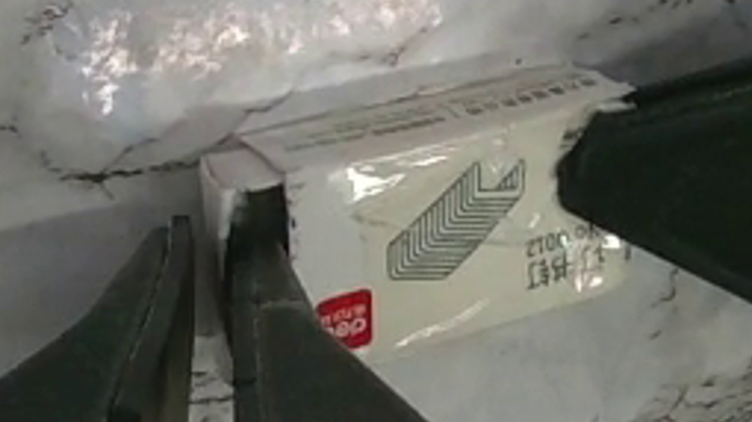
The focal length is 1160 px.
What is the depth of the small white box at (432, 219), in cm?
15.9
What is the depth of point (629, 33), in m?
0.176
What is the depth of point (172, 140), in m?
0.151
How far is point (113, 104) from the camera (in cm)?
14.7
